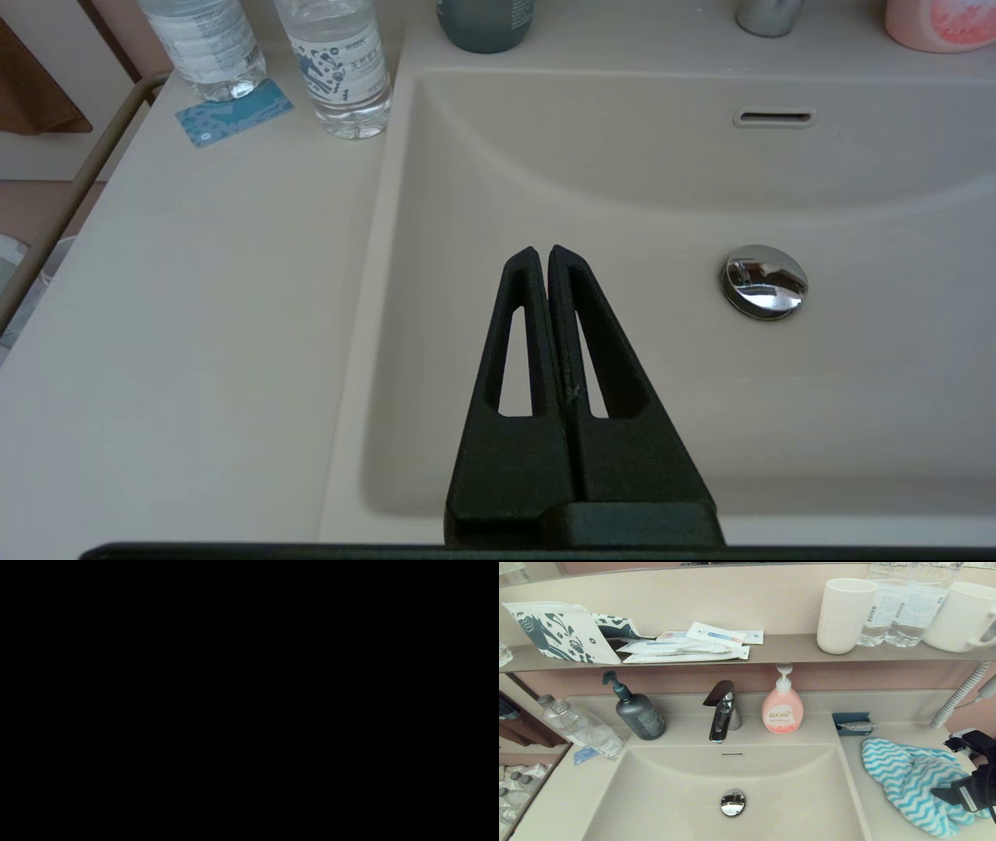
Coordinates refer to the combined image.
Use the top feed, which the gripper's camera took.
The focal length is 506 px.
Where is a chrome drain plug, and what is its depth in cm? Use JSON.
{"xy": [765, 282], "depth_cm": 41.7}
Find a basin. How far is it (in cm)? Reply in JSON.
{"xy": [622, 193], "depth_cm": 45.9}
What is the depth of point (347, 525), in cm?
20.9
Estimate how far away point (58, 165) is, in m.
0.638
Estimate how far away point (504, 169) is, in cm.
44.0
